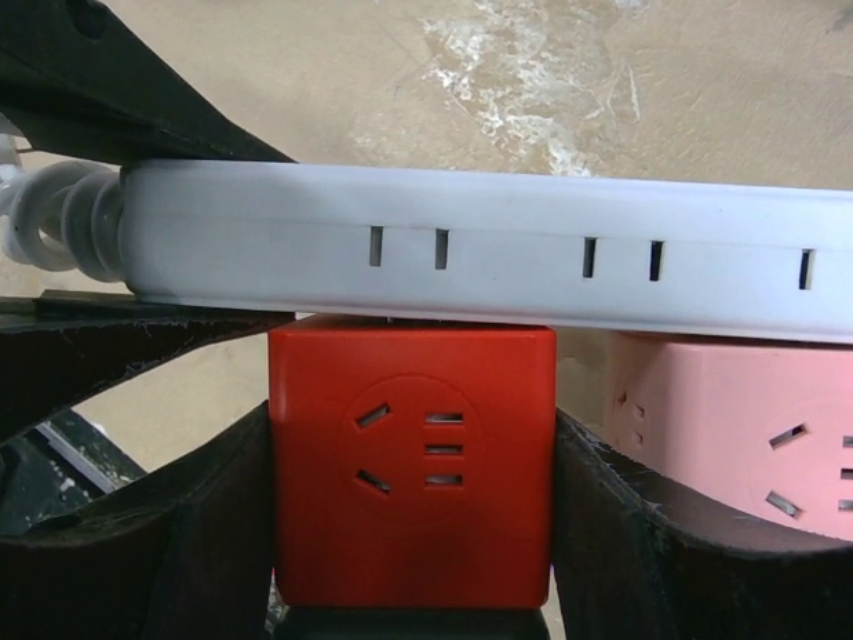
Prompt: width of the red block located at 409,402 less than 2.3 centimetres? (Y/N)
Response: N

Prompt: For the pink block located at 815,433, the stationary target, which direction must the red block located at 409,402 be moved horizontally in the image?
Response: right

